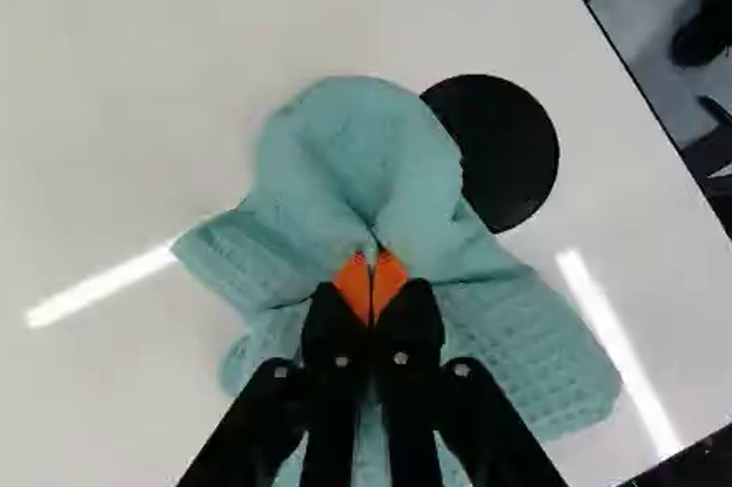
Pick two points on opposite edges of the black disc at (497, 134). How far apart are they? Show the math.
Actual size ≈ 8.5 cm
Endpoints: (471, 75), (532, 215)
Size in pixels = √((532 − 471)² + (215 − 75)²) = 153 px
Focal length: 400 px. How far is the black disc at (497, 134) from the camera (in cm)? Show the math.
Distance = focal length × actual size ÷ size in pixels = 400 × 8.5 ÷ 153 = 22.2 cm
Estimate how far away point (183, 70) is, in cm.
23.4
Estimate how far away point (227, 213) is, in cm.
21.6
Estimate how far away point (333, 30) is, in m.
0.232
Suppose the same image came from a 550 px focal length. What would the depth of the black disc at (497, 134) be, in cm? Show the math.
Distance = focal length × actual size ÷ size in pixels = 550 × 8.5 ÷ 153 = 30.6 cm
